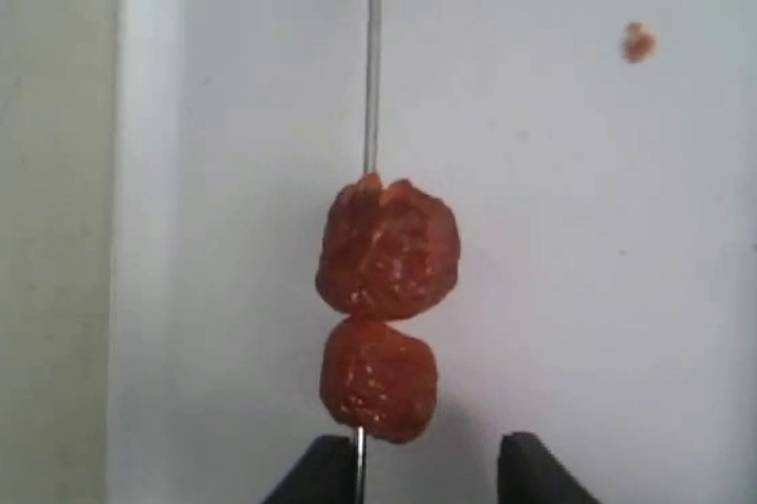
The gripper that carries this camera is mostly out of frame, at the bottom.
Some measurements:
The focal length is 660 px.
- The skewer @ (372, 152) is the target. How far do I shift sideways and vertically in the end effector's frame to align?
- 1.2 centimetres to the left, 5.0 centimetres up
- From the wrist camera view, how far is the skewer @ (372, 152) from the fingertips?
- About 7.9 centimetres
